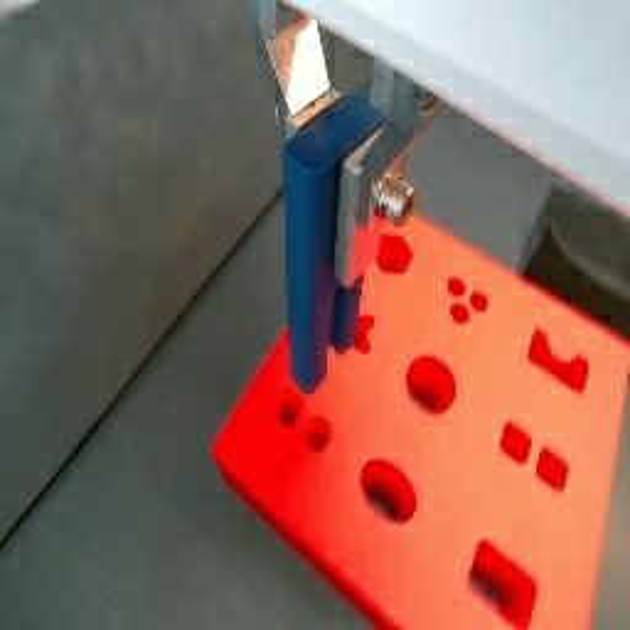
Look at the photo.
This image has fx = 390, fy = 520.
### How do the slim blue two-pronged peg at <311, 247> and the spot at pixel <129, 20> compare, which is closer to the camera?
the slim blue two-pronged peg at <311, 247>

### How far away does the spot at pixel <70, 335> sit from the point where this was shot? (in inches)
about 11.6 in

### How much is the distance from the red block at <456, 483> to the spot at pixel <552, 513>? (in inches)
about 2.4 in

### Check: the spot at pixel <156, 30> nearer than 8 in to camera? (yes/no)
no

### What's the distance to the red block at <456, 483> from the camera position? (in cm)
about 24.8 cm

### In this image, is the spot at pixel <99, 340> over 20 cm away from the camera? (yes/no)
yes

